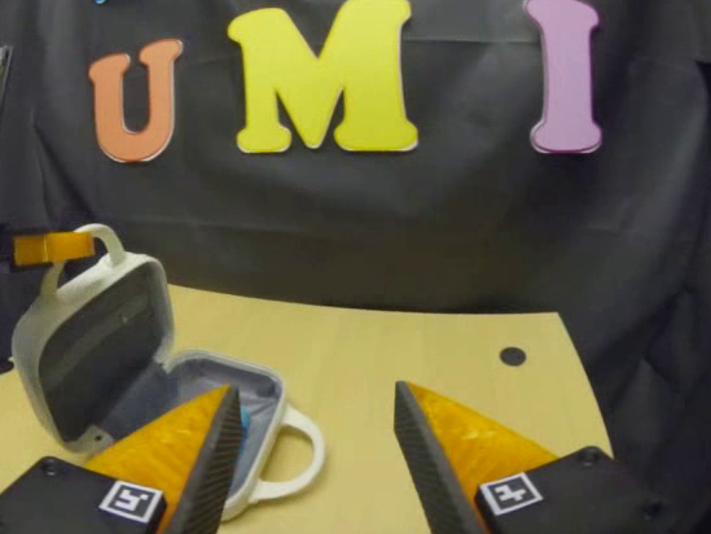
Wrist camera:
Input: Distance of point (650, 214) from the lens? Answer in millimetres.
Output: About 729 millimetres from the camera.
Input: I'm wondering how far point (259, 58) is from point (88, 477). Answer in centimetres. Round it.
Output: I get 87 centimetres.
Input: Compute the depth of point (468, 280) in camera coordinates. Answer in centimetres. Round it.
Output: It's roughly 88 centimetres from the lens.
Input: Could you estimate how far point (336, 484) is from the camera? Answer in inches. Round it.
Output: Its depth is about 20 inches.
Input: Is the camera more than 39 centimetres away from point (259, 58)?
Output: yes
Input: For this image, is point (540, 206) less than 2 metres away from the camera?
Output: yes
